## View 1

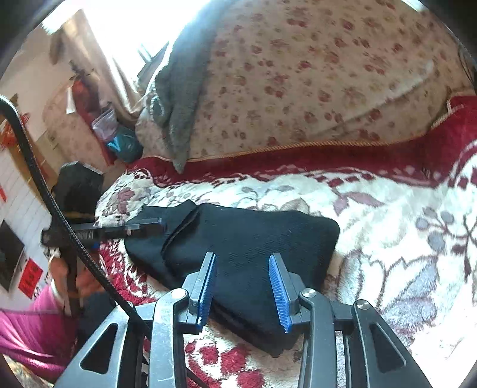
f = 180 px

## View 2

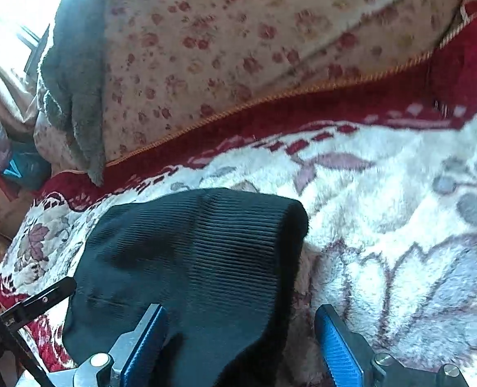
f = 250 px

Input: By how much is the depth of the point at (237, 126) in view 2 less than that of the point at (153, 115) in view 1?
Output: 24.6 centimetres
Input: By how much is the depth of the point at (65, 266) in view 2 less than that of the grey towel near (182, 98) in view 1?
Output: 15.7 centimetres
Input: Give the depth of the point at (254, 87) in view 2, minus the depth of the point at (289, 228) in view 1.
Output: 20.7 centimetres
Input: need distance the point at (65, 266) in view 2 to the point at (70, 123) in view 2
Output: Approx. 44.5 centimetres
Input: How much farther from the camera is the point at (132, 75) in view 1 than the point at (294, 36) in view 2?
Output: 56.7 centimetres
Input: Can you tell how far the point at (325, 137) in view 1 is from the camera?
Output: Approx. 34.7 centimetres
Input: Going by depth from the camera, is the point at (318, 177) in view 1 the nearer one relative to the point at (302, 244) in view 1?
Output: No
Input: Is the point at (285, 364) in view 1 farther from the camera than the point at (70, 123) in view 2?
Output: No
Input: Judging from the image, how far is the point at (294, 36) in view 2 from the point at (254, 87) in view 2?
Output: Approx. 10.5 centimetres
